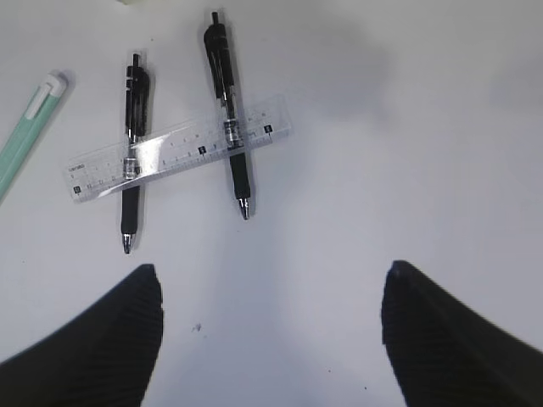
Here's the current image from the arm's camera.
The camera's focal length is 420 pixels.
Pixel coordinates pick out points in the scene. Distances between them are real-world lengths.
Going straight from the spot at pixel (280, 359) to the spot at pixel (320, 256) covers 8.7 centimeters.
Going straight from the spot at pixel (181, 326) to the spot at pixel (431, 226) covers 20.3 centimeters.
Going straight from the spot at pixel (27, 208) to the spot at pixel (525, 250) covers 37.1 centimeters.
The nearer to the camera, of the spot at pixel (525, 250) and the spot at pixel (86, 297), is the spot at pixel (525, 250).
